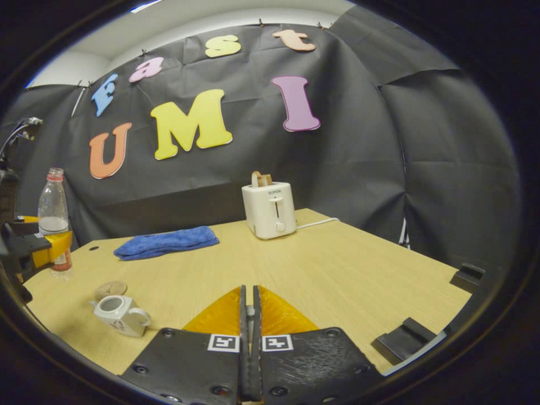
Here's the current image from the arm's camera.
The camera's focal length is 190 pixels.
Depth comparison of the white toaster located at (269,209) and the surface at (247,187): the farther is the surface at (247,187).
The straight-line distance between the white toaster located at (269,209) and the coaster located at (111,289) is 47.3 cm.
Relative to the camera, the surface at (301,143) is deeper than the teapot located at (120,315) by 60.8 cm.
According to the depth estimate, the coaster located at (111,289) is 24.5 cm from the camera.
